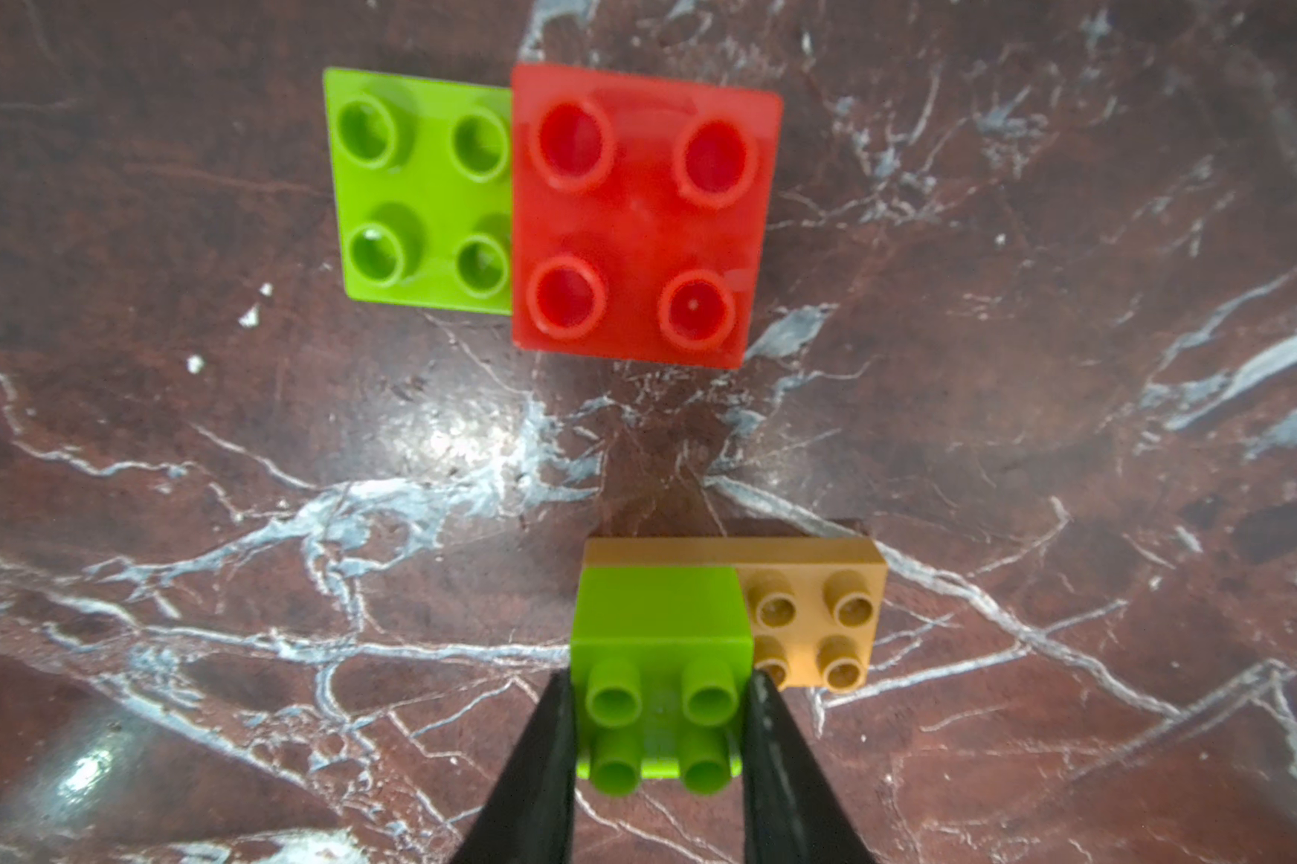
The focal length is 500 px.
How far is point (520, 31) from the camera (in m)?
0.08
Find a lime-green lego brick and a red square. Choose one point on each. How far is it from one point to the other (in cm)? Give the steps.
Lime-green lego brick: pixel (417, 134), depth ≈ 7.5 cm
Red square: pixel (645, 159), depth ≈ 6.0 cm
Gap in the image plane ≈ 3.6 cm
Depth gap = 7.5 − 6.0 = 1.5 cm
Distance = √(gap in the image plane² + depth gap²) = √(3.6² + 1.5²) = 3.9 cm
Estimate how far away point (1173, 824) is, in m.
0.15
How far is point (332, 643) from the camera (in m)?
0.12
